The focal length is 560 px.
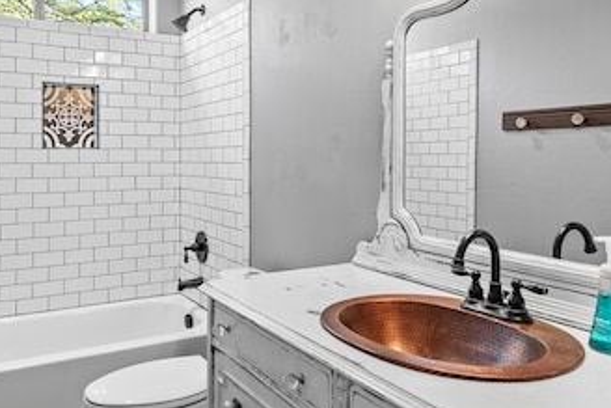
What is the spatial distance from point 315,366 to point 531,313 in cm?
55

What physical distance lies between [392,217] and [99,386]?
124cm

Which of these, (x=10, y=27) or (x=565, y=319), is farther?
(x=10, y=27)

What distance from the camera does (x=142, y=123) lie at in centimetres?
332

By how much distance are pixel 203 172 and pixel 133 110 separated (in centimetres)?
61

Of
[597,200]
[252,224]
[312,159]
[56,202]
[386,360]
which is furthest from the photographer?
[56,202]

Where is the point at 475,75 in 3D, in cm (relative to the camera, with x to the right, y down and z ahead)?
(47, -36, 153)

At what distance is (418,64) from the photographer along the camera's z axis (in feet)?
5.55

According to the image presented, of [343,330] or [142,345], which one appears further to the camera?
[142,345]

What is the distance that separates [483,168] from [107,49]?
2.47 metres

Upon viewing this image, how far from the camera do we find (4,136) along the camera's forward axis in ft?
9.66

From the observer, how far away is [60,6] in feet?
10.5

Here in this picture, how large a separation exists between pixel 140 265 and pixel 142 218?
0.93 feet

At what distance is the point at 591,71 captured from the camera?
1.26 m

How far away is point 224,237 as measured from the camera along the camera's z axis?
2908 mm

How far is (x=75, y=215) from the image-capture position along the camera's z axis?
317 cm

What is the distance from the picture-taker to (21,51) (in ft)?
9.69

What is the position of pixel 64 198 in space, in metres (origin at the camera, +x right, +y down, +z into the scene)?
(-1.38, -0.04, 3.13)

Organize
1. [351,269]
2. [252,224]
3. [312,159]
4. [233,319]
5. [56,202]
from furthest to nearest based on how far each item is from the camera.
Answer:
[56,202]
[252,224]
[312,159]
[351,269]
[233,319]

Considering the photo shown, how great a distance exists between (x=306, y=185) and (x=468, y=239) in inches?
40.7

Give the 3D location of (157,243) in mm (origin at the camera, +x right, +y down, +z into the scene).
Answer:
(-919, 235, 3411)

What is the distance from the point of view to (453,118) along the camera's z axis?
1.60 metres

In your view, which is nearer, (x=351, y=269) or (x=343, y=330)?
(x=343, y=330)
